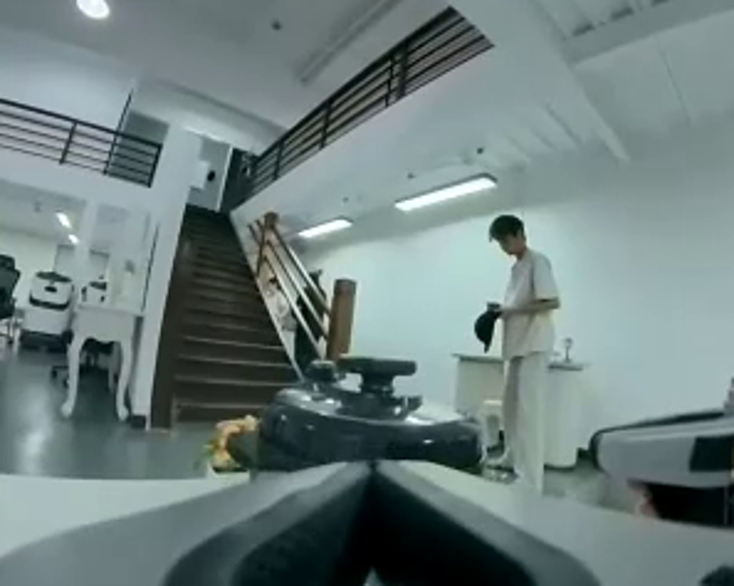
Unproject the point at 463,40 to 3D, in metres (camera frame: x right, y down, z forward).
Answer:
(0.830, -2.165, 2.766)

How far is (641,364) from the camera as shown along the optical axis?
93.00 inches

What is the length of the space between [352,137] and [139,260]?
2281 mm

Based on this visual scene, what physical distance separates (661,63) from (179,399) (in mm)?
4049

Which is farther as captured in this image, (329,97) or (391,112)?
(329,97)

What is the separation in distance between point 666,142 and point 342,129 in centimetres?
320.2

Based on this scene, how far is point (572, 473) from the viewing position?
7.332 ft

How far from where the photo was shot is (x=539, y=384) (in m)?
1.900

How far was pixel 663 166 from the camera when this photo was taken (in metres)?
2.383

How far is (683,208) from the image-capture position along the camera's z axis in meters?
2.250

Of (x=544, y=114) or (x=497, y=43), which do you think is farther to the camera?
(x=544, y=114)

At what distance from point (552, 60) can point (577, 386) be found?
2.118 m

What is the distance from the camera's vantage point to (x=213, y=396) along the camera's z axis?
277.3 cm

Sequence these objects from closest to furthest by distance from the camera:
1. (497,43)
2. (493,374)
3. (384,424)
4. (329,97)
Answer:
(384,424) < (497,43) < (493,374) < (329,97)

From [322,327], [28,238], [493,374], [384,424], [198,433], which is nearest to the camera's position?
[384,424]

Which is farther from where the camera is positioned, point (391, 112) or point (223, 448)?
point (391, 112)

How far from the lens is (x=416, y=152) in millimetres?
3286

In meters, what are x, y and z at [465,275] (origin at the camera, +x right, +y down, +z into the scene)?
(1.018, -0.177, 3.749)

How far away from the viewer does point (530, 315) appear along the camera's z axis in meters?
1.953

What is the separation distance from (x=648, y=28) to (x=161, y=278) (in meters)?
3.260

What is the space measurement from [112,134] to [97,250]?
6.468ft

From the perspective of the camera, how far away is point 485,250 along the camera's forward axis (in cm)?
361.5

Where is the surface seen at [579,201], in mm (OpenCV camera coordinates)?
(1844, -788, 2918)
